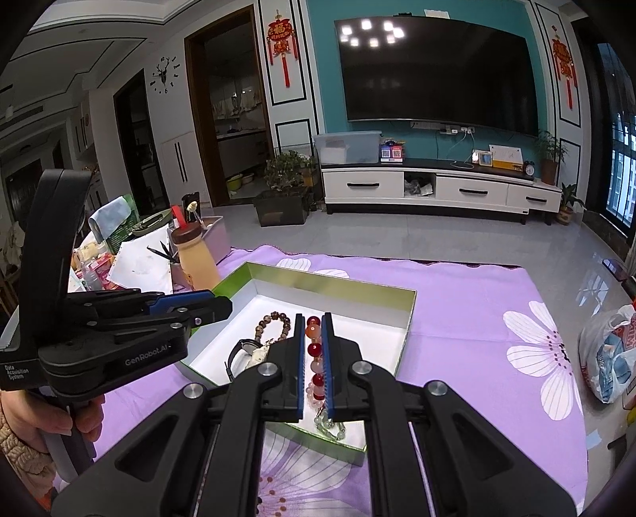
Compare the depth of point column 495, row 160 and point column 491, row 388; which is closer to the camera?
=> point column 491, row 388
Estimate how far from the lens point column 255, row 373 is. In inches, please. No need to be exact. Digits only.
=> 3
Which has the larger distance to the camera, point column 144, row 108 or point column 390, row 368?
=> point column 144, row 108
Is the distance from the camera to point column 261, row 151 greater than the distance to point column 425, row 307?
=> yes
Point column 255, row 373 from point column 390, row 368, distance in inches? No need to be exact. Digits only.
=> 10
Q: distance between point column 425, row 307 and point column 144, row 108 in inches? No need to be exact. Digits only.
=> 183
